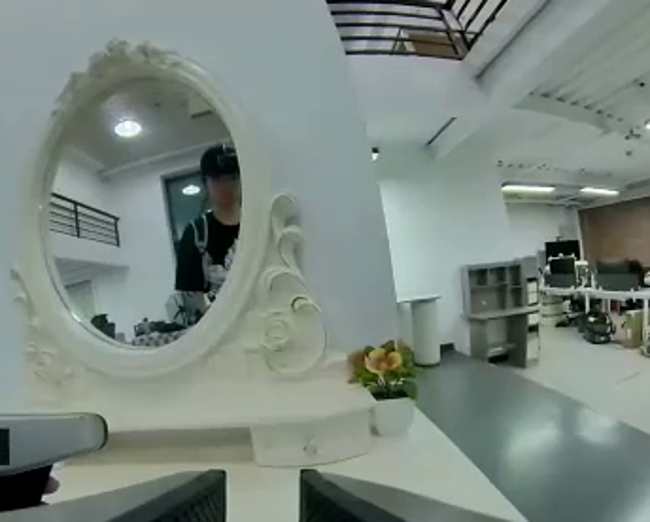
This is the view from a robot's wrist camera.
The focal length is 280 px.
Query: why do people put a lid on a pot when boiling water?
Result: It keeps the heat in so the water boils faster.
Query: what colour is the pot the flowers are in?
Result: The flower pot is white.
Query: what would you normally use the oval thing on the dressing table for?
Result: Checking your appearance
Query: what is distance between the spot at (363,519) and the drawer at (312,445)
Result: 330 millimeters
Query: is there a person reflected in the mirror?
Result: Yes, someone in a dark top shows up in the mirror.
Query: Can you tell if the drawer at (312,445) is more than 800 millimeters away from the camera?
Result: no
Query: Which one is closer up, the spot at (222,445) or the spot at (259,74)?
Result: the spot at (222,445)
